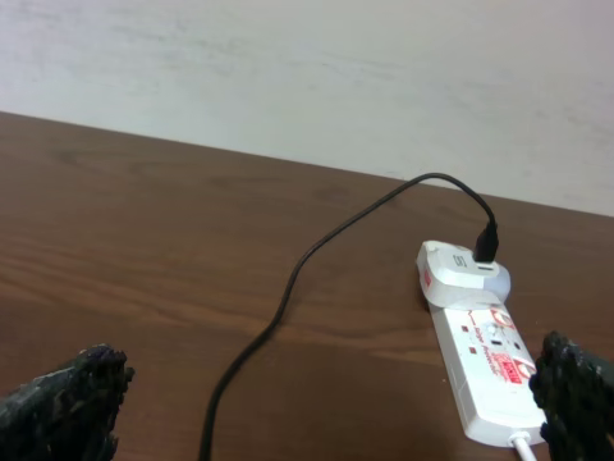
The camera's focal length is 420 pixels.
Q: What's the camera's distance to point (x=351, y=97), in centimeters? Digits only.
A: 56.8
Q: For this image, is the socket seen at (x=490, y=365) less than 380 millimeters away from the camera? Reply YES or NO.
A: YES
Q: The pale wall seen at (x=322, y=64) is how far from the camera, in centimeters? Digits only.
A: 54.8
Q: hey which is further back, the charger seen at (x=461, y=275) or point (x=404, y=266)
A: point (x=404, y=266)
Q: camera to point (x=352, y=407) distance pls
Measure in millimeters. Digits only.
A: 277
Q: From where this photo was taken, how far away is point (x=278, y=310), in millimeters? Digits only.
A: 346
